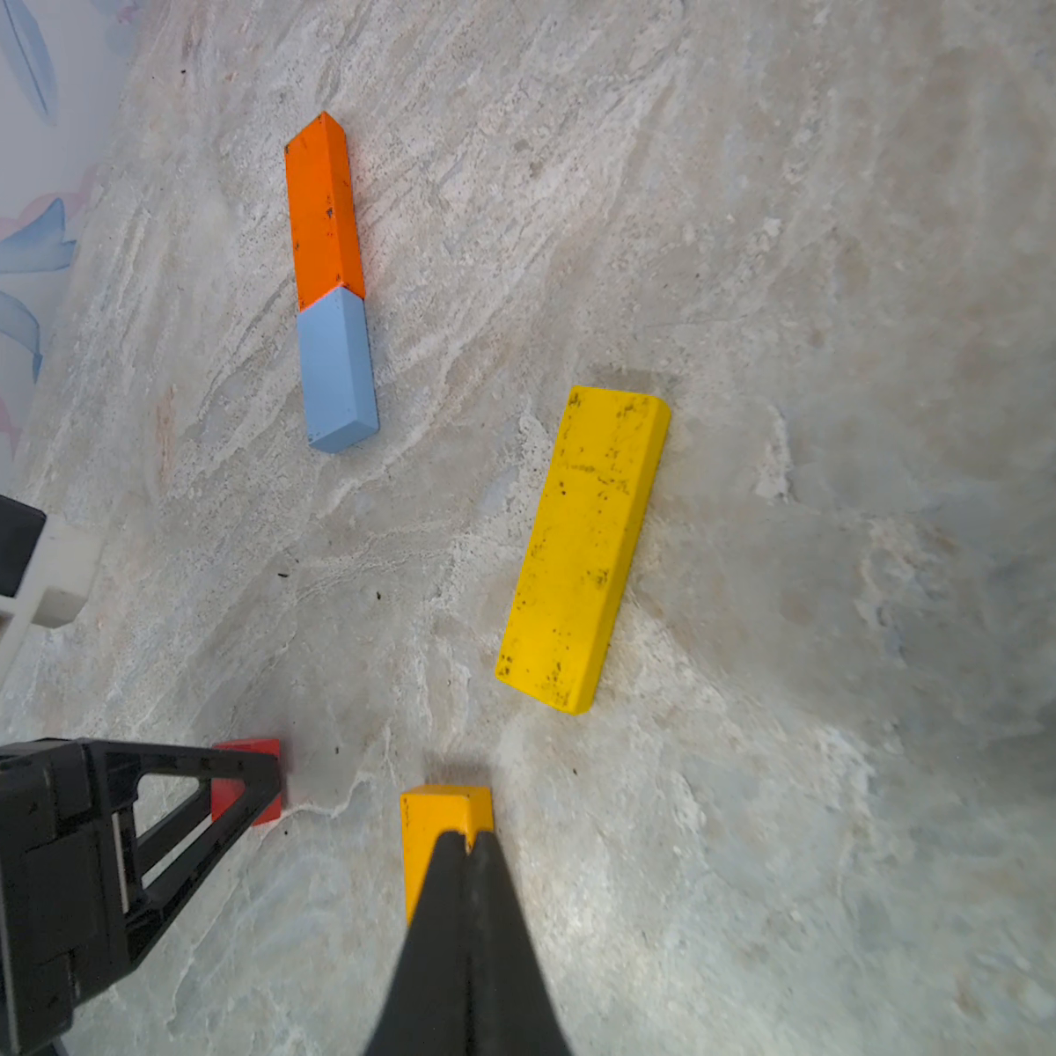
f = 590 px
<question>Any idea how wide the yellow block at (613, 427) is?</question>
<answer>~1.2 inches</answer>
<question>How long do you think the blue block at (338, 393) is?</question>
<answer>~2.5 inches</answer>
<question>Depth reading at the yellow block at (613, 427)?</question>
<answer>~7.0 inches</answer>
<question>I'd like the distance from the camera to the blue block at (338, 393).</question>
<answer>~9.6 inches</answer>
